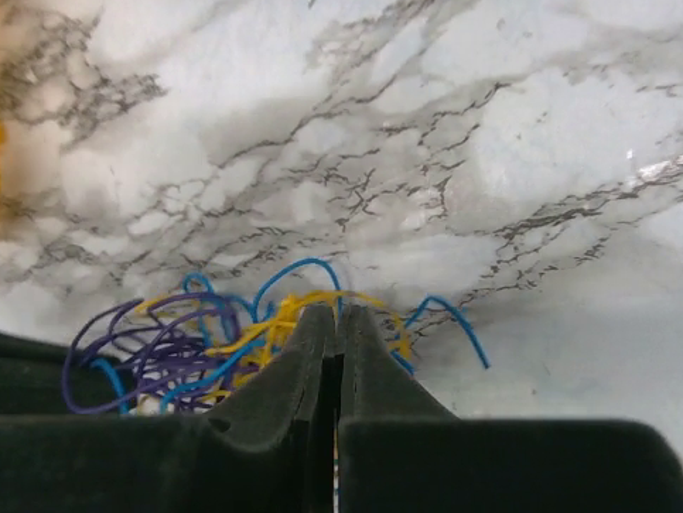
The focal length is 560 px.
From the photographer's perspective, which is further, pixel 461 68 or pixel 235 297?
pixel 235 297

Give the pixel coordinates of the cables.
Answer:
(226,337)

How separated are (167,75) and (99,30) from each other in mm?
50

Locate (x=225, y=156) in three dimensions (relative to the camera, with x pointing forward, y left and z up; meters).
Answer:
(0.240, 0.050, 0.043)

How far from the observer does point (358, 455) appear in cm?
3.3

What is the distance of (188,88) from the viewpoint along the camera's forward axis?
0.807ft

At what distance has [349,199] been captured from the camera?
21.5 centimetres

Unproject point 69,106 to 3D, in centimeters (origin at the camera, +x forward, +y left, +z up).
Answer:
(27.9, 13.5, 7.5)

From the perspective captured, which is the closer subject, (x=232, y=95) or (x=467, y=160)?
(x=467, y=160)

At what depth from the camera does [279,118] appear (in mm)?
227

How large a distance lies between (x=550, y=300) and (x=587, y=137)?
0.055 m

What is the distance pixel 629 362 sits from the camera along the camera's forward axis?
175 mm

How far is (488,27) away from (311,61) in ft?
0.229

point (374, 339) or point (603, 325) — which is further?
point (603, 325)

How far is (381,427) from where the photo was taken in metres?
0.034

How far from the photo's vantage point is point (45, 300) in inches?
11.54

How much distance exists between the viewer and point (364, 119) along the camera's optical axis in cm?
21.1

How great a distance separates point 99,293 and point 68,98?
0.098 m
